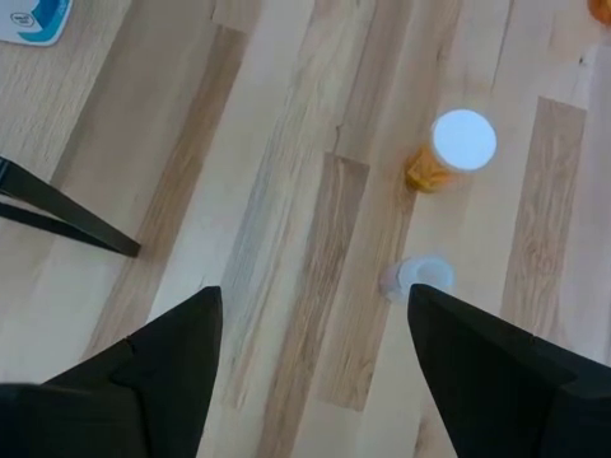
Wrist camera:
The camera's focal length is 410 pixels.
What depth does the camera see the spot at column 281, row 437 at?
The camera is 298 millimetres from the spot at column 281, row 437.
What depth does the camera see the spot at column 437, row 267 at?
The camera is 280 millimetres from the spot at column 437, row 267.
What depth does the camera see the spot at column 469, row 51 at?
The camera is 389 millimetres from the spot at column 469, row 51.
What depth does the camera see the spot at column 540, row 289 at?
The camera is 350 millimetres from the spot at column 540, row 289.
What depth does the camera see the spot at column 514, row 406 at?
The camera is 67 millimetres from the spot at column 514, row 406.
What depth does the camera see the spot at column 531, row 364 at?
The camera is 66 millimetres from the spot at column 531, row 364.
